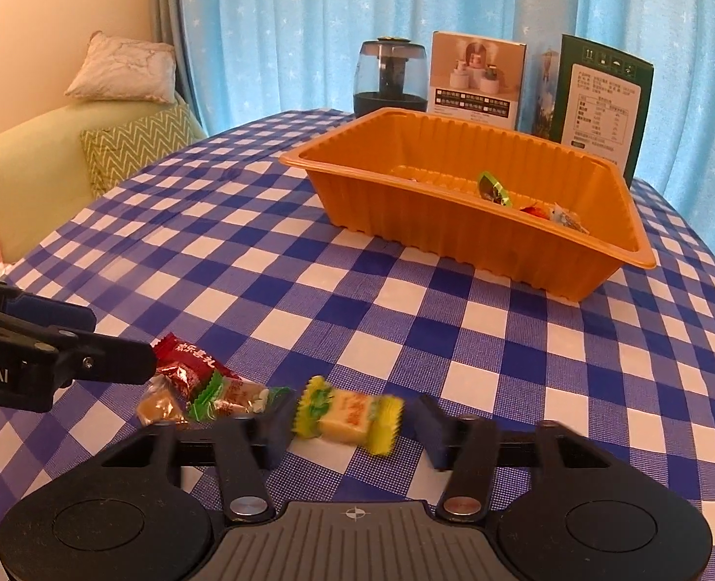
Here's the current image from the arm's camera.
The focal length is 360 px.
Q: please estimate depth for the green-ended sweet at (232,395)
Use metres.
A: 0.155
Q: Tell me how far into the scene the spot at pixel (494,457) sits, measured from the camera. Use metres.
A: 0.070
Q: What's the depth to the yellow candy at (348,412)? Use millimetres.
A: 149
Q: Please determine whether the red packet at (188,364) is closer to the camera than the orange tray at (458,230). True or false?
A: true
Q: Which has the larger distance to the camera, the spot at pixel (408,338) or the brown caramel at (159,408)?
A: spot at pixel (408,338)
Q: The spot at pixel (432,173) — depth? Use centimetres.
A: 39.5
